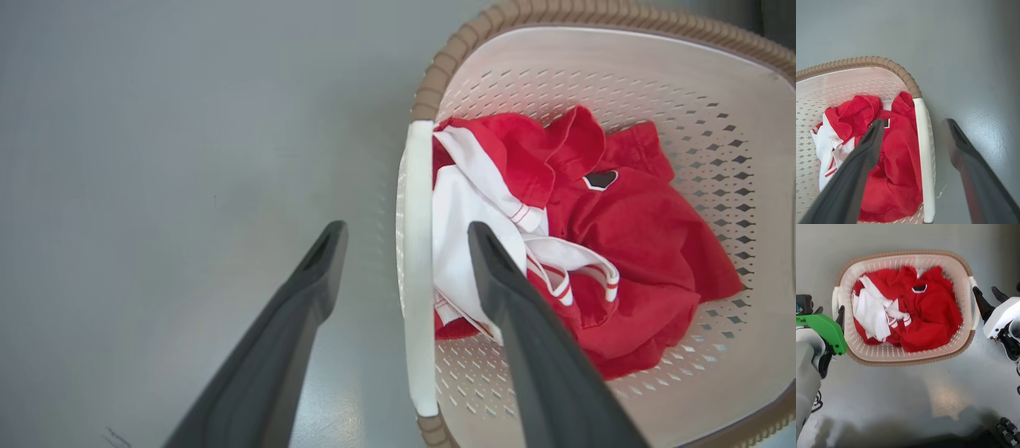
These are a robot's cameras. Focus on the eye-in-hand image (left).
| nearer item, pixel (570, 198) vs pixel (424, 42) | Pixel (570, 198). |
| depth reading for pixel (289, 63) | 9.6 inches. |
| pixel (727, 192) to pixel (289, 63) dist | 13.9 inches. |
